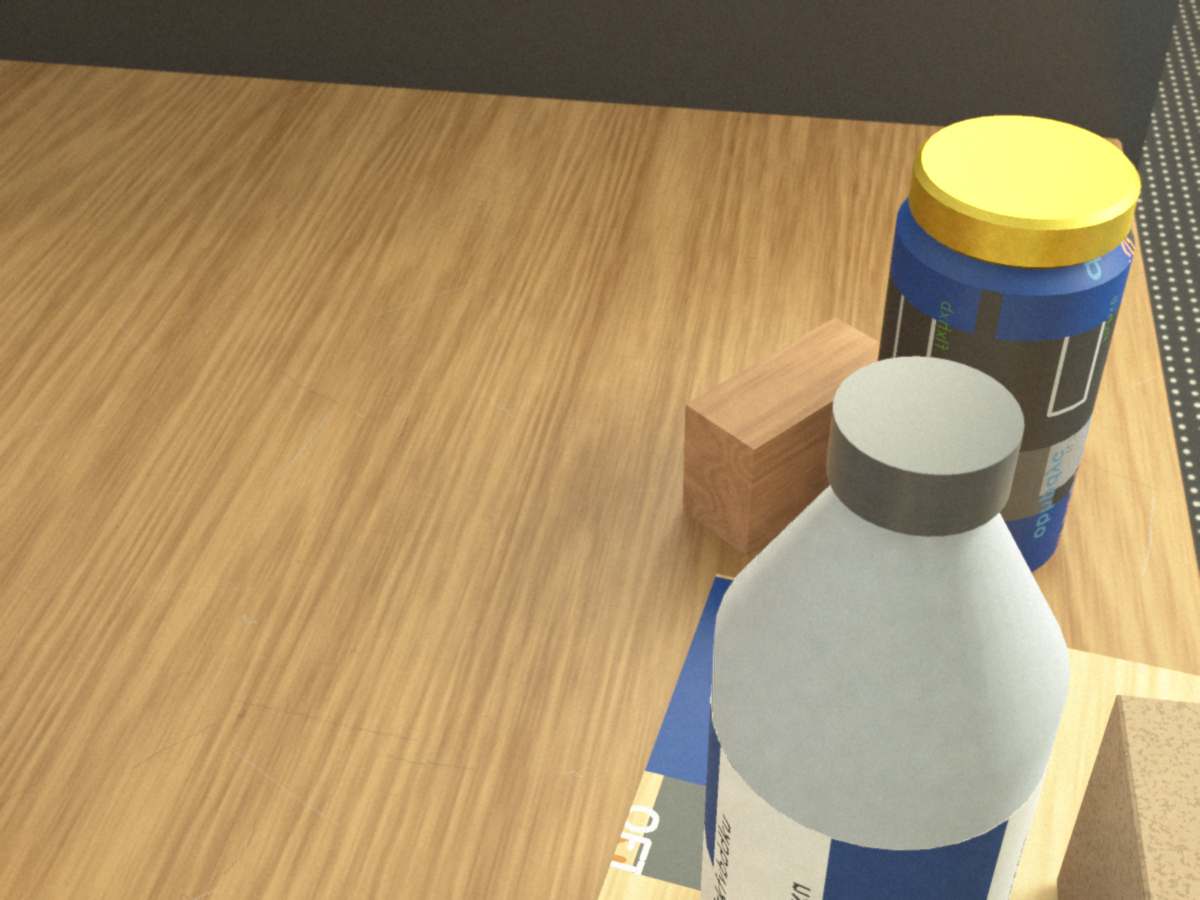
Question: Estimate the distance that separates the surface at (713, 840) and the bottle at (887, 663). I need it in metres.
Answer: 0.073 m

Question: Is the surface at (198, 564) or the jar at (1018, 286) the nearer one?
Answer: The jar at (1018, 286)

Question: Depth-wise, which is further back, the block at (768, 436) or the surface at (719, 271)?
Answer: The surface at (719, 271)

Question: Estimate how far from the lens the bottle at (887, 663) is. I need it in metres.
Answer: 0.240 m

